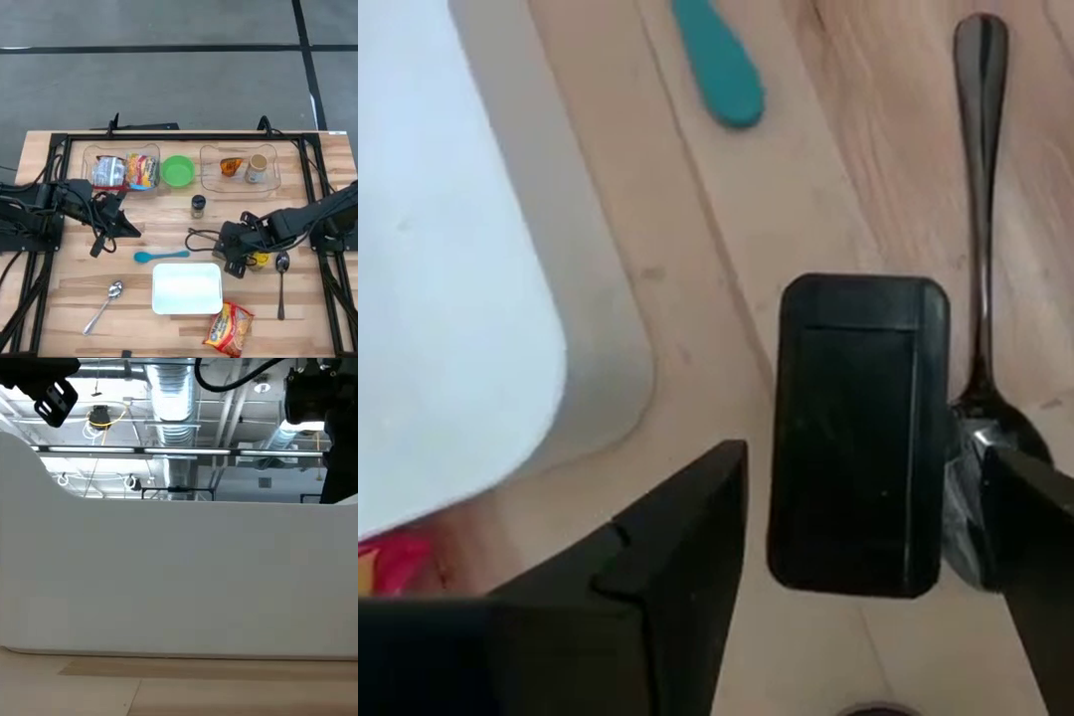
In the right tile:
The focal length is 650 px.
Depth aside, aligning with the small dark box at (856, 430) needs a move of 0.2 cm to the left and 0.4 cm up.
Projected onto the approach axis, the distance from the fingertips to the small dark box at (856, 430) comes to 0.6 cm.
